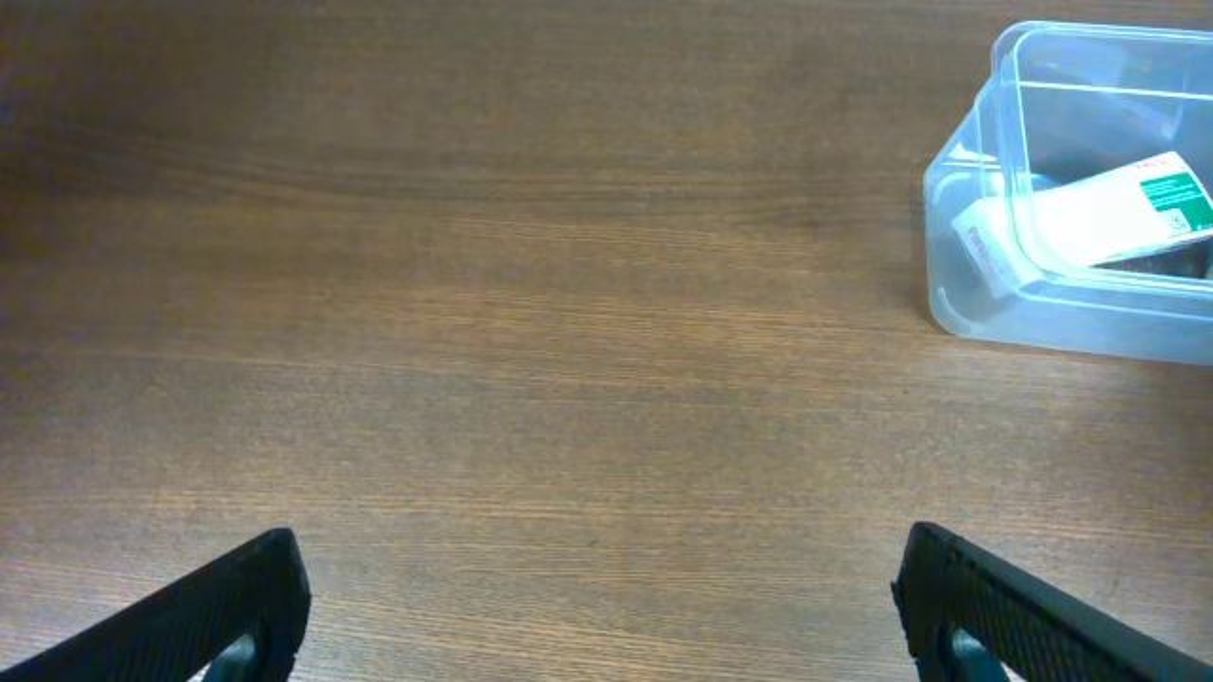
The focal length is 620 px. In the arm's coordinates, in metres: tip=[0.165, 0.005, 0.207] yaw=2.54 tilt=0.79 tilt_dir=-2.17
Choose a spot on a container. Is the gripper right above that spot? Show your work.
Container: pixel (967, 228)
Spot straight below the gripper: (608, 555)
Error right in the image ≈ 0.183 m
Error up in the image ≈ 0.159 m
Image right, in the arm's axes = (cos(yaw), sin(yaw)) = (cos(2.54), sin(2.54)) = (-0.824, 0.566)
Image up, in the arm's axes = (-sin(yaw), cos(yaw)) = (-0.566, -0.824)
Move = error right * image right + error up * image up = 0.183 * (-0.824, 0.566) + 0.159 * (-0.566, -0.824) = (-0.241, -0.027) m
Target = tip + move = (0.165, 0.005) + (-0.241, -0.027) = (-0.076, -0.022) m
Distance to move = sqrt((-0.241)^2 + (-0.027)^2) = 0.243 m
Lined up (within 0.02 m)? 0.243 >= 0.02, so no
